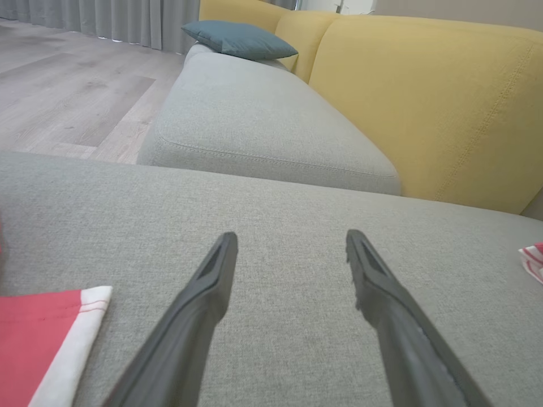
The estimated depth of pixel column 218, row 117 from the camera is 56.8 cm.
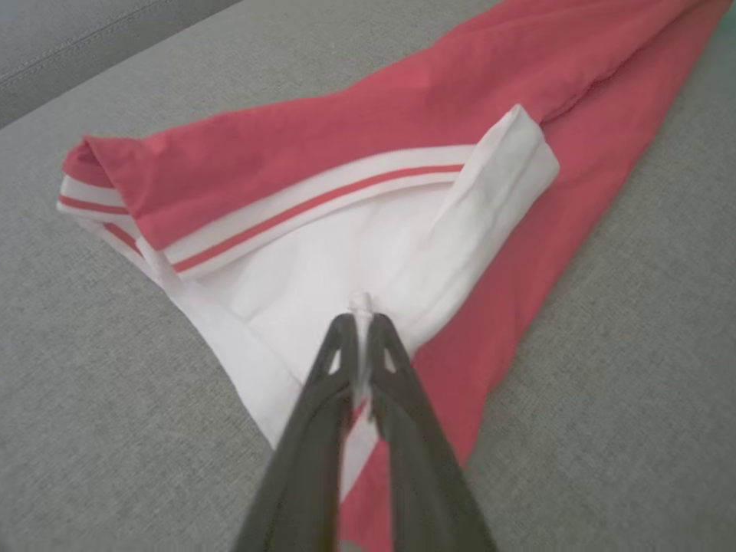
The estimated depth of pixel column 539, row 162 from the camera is 15.3 cm.
